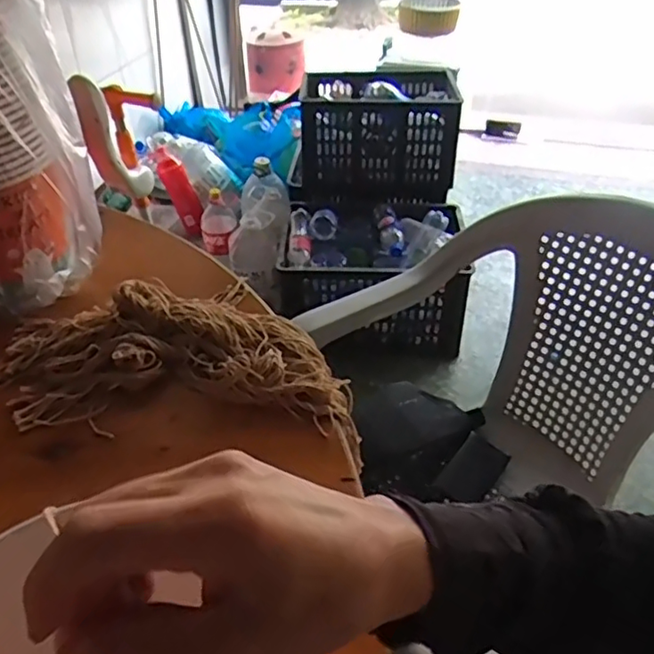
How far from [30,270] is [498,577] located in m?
0.56

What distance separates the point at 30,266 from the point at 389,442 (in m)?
0.55

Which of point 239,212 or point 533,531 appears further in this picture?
point 239,212

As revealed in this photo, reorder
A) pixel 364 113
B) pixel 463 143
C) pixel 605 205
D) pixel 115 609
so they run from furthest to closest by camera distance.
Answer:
pixel 463 143 → pixel 364 113 → pixel 605 205 → pixel 115 609

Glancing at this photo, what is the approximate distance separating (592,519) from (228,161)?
1999mm

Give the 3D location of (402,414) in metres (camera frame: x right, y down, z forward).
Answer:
(0.112, 0.131, 0.918)

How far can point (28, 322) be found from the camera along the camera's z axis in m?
0.62

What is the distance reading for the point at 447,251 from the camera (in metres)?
0.91

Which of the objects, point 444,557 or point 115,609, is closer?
point 115,609

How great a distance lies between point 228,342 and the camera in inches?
22.47

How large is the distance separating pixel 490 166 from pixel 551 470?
6.243ft

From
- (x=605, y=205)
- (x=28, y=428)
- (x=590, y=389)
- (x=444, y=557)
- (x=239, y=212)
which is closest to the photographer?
(x=444, y=557)

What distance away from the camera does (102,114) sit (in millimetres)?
1345

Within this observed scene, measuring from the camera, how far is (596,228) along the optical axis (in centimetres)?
79.9

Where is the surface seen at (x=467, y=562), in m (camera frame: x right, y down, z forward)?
(0.056, 0.094, 0.245)

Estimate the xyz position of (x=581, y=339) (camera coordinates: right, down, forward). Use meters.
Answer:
(0.359, 0.018, 0.868)

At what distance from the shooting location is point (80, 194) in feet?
1.98

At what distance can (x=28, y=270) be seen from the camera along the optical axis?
24.92 inches

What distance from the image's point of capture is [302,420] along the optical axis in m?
0.52

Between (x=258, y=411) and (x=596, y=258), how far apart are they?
539 millimetres

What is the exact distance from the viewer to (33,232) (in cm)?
62.0

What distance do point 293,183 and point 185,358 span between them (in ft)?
4.51

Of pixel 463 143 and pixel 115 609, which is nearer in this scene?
pixel 115 609
